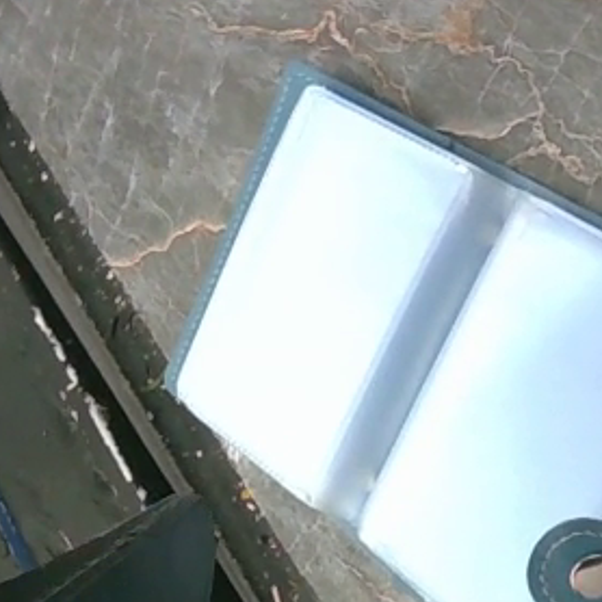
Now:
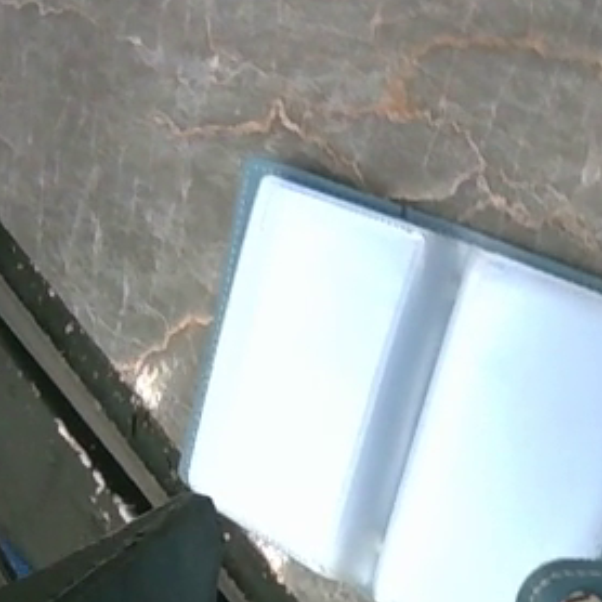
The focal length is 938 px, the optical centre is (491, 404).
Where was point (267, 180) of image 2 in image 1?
[311, 90]
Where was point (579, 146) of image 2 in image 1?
out of view
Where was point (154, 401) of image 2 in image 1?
[145, 303]
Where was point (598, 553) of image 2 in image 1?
out of view
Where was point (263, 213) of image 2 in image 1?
[302, 123]
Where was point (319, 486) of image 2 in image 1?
[319, 412]
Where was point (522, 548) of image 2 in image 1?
[529, 503]
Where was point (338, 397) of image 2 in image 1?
[354, 324]
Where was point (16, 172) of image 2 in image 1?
[27, 42]
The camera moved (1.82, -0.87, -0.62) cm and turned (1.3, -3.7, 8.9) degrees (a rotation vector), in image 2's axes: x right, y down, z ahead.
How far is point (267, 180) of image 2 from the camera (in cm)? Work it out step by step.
Match in image 1: (311, 90)
Lens distortion: small
Without the rotation = (311, 90) rotated by (-1.3, 3.7, -8.9) degrees = (330, 143)
Shift in x = 330 − 267 = 63 px
Pixels from centre = 330 − 491 = -161 px
Depth = (focal length × move right − pixels from centre × move ahead) / shift = (938 × 1.82 − (-161) × (-0.62)) / 63 = (1707.16 − 99.82) / 63 = 1607.34 / 63 = 25.5 cm
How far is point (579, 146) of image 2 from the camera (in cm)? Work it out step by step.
Match in image 1: out of view, so can't triangulate
Estimated depth ≈ 22.0 cm
